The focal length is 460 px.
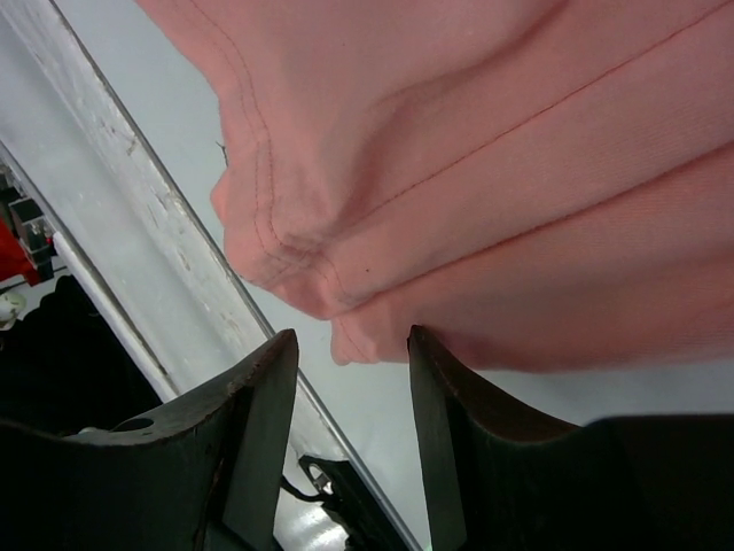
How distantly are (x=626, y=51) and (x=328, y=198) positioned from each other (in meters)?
0.079

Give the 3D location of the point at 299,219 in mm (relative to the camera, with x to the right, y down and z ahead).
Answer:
(-21, -18, 136)

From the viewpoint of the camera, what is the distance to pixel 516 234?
4.15 inches

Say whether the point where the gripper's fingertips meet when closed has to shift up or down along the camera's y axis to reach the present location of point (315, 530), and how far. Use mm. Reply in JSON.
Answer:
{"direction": "down", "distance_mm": 240}

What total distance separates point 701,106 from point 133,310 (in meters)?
0.680

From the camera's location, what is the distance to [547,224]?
10.2 centimetres

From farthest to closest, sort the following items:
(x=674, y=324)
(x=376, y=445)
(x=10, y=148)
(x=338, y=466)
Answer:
(x=10, y=148)
(x=338, y=466)
(x=376, y=445)
(x=674, y=324)

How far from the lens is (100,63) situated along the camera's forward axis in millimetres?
255

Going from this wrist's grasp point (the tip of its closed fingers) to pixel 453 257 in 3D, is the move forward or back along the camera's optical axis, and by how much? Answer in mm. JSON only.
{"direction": "back", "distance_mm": 28}

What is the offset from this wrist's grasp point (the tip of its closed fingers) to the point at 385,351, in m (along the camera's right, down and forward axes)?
(0.011, 0.008, 0.023)

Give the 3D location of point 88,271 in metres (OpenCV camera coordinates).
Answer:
(-0.416, -0.011, 0.667)

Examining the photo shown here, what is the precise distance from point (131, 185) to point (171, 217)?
50 mm

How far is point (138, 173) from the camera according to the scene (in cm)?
29.4

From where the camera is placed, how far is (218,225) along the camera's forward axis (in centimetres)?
25.5

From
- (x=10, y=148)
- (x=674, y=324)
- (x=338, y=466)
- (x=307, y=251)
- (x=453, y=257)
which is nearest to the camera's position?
(x=674, y=324)

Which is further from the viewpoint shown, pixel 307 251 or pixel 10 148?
pixel 10 148

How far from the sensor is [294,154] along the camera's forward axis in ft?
0.464

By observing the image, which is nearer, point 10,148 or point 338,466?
point 338,466

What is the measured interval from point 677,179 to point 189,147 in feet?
0.711

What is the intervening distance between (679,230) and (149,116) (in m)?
0.254

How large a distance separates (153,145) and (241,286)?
0.097m

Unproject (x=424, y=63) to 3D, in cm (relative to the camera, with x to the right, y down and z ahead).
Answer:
(1.3, -4.9, 10.2)

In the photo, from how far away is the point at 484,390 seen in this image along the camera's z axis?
0.304 ft

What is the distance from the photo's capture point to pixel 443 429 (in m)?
0.072

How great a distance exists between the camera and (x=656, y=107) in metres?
0.076

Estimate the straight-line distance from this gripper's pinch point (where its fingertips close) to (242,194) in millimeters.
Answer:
61

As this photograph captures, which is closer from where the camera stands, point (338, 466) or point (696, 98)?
point (696, 98)
